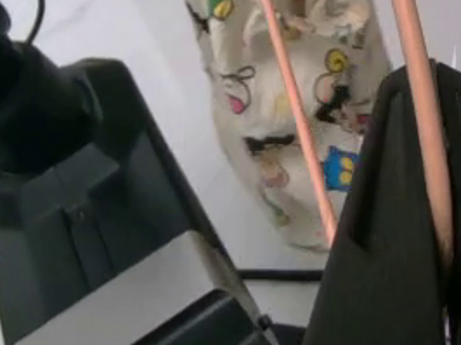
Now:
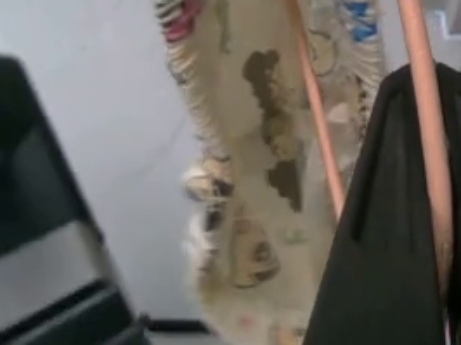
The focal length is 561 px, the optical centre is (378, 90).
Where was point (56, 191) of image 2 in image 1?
[169, 197]
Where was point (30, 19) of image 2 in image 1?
out of view
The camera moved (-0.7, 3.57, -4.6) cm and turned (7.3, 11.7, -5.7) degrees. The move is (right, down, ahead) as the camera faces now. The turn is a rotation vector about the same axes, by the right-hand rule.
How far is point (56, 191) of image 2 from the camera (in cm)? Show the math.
In image 1: (169, 197)
Lens distortion: too large to triangulate
Estimated depth ≈ 41.3 cm
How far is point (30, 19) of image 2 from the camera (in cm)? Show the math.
In image 1: out of view, so can't triangulate
Estimated depth ≈ 155.1 cm
